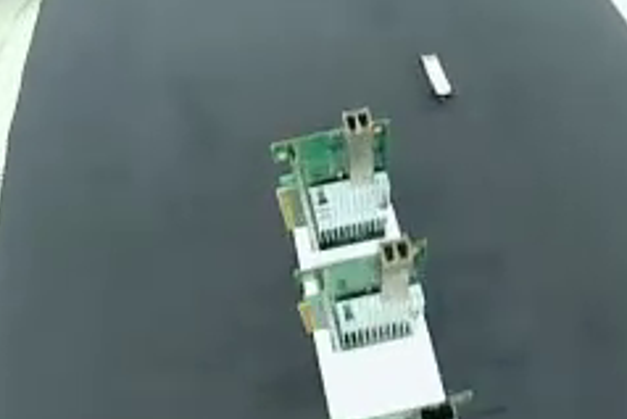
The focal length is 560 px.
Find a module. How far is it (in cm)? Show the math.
Location: (330, 191)
Endpoints: (281, 185), (386, 173)
Apparent size = √((386 − 281)² + (185 − 173)²) = 106 px
Actual size ≈ 6.3 cm
Distance = focal length × actual size ÷ apparent size = 560 × 6.3 ÷ 106 = 33.3 cm
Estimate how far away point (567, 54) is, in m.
0.489
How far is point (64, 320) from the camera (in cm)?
42.3
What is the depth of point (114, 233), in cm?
45.1
